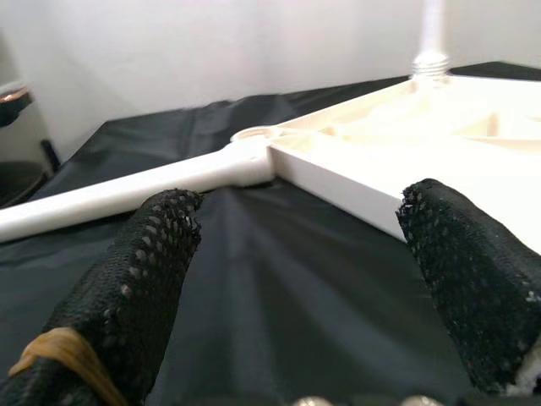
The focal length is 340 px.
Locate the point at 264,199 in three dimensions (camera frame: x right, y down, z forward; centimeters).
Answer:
(-0.6, 0.0, 28.6)

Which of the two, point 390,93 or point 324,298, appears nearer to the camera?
point 324,298

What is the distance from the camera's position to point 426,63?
1.534 ft

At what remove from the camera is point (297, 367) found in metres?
0.148

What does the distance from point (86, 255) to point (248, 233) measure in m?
0.129

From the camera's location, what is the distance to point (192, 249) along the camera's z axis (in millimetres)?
93

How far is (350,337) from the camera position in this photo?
158mm

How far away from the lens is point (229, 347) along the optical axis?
0.533 feet

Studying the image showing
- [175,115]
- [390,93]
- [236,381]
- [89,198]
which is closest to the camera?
[236,381]

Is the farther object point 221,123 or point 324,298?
point 221,123

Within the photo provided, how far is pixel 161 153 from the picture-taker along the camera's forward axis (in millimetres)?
443

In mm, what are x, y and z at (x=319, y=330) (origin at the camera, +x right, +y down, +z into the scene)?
(23, 63, 163)

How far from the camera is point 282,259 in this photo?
213 millimetres

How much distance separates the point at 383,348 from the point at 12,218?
304 mm

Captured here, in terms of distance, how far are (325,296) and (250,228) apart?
8.4 cm

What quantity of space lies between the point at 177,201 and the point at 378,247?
0.156 meters

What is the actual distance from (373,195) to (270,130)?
0.513 ft

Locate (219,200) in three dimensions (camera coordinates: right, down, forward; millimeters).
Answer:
(-43, 1, 289)

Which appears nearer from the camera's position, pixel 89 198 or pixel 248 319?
pixel 248 319

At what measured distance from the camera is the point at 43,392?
50mm

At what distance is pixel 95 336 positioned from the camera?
0.056 meters

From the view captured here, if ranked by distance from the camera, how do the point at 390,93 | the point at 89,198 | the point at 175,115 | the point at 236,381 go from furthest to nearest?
the point at 175,115 → the point at 390,93 → the point at 89,198 → the point at 236,381

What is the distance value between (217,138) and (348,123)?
18.0 centimetres
